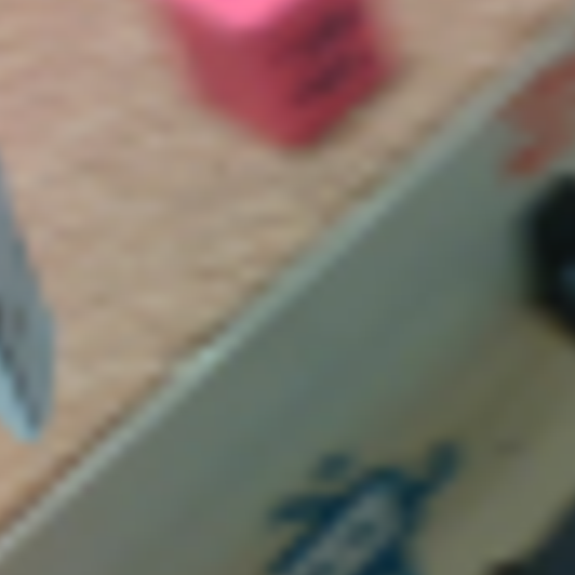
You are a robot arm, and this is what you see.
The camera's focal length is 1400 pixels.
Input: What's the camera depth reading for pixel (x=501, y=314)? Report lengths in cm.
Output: I'd say 35.8 centimeters.
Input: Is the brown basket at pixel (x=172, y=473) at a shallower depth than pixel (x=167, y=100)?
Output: I'd need a view that shows the brown basket, and this one doesn't.
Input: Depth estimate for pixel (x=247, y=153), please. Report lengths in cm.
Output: 31.8 centimeters from the camera.
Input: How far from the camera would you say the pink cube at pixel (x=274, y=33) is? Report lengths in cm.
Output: Somewhere near 28.3 centimeters.
